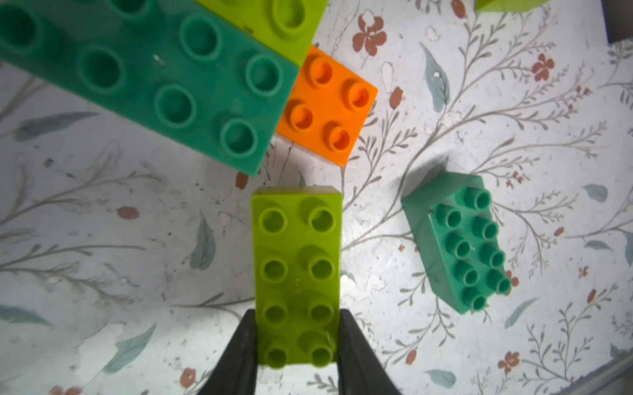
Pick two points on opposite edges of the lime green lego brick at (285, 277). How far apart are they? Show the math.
Physical size: about 2.9 cm
Edge pixels: (254, 277), (339, 277)
Size in pixels = 339 - 254 = 85 px
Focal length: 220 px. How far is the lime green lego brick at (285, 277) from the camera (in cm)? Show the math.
Distance from the camera = focal length * physical size / size in pixels = 220 * 2.9 / 85 = 7.5 cm
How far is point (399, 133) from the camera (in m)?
0.11
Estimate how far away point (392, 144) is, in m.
0.11
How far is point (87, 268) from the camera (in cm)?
9.4
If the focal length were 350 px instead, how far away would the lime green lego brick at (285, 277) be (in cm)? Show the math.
Distance from the camera = focal length * physical size / size in pixels = 350 * 2.9 / 85 = 11.9 cm
